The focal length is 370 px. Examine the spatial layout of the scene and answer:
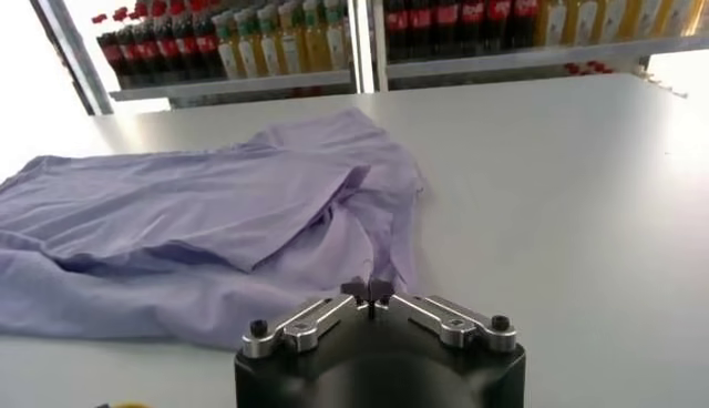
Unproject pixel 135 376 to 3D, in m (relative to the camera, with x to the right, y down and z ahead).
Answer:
(-0.145, 0.110, 0.238)

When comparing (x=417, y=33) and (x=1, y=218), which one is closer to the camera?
(x=1, y=218)

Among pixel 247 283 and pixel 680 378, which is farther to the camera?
pixel 247 283

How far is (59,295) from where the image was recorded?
28.3 centimetres

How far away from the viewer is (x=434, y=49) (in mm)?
1100

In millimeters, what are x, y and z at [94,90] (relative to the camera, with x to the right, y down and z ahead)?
(-1440, -642, 1988)

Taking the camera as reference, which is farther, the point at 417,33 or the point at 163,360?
the point at 417,33

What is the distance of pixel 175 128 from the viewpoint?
64.0 cm

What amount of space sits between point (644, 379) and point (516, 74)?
1281 millimetres

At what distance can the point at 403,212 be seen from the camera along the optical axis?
337 mm

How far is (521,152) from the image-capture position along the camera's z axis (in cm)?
42.4

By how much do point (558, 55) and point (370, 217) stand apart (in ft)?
3.233

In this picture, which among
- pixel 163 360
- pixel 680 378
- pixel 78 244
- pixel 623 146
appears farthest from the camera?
pixel 623 146

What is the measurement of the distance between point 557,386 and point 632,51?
3.737ft

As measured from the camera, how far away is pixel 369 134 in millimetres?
497

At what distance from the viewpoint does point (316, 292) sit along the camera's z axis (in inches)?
10.60

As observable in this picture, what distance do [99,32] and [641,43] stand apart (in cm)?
165.1

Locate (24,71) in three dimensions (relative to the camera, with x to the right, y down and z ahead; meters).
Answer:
(-1.833, -0.750, 2.008)

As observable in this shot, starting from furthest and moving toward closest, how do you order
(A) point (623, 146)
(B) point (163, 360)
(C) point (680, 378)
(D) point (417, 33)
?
(D) point (417, 33), (A) point (623, 146), (B) point (163, 360), (C) point (680, 378)

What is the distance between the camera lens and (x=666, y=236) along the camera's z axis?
286 millimetres

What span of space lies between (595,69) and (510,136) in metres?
0.989

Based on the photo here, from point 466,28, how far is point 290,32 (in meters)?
0.524

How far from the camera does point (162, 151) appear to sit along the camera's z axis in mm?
559
